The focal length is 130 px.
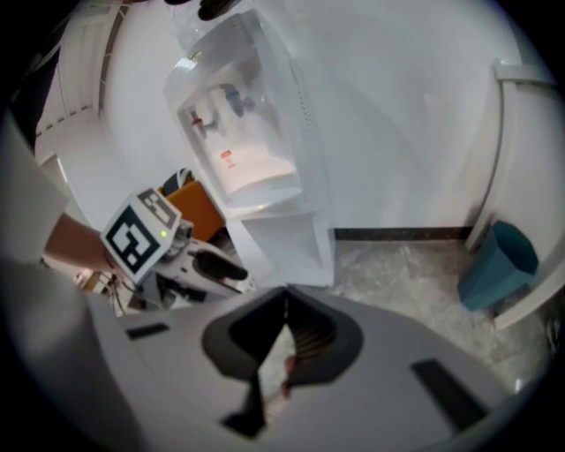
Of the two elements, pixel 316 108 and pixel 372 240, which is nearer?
pixel 316 108

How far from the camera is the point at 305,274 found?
0.55 m

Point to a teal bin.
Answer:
(500,264)

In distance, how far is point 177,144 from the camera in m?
0.66

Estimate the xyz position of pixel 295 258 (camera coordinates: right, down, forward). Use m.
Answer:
(0.041, 0.164, 0.585)

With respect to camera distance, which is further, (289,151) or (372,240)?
(372,240)

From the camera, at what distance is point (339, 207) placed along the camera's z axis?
578 mm

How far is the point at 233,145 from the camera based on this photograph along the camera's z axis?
10.89 inches

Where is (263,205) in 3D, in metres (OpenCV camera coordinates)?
(-0.051, -0.037, 0.294)

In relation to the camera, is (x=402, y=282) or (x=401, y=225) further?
(x=401, y=225)

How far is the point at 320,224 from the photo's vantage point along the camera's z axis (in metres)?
0.37

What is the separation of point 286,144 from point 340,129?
0.930 ft

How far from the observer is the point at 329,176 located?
1.663 ft

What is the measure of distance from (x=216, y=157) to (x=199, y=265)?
27.5 cm

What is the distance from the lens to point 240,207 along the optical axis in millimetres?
315

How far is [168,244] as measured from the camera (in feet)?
0.33

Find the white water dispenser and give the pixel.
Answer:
[236, 132]

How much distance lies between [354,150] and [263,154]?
0.34 m

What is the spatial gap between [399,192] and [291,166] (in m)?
0.47
